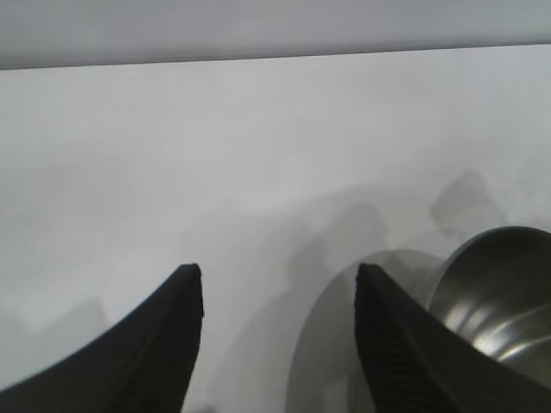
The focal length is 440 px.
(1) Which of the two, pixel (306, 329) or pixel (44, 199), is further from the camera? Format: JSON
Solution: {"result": "pixel (306, 329)"}
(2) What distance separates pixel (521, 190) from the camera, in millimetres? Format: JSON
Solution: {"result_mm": 418}
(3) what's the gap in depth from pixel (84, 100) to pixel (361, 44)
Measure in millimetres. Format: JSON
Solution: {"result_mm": 137}
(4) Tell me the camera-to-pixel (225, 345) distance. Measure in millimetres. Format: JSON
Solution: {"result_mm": 250}
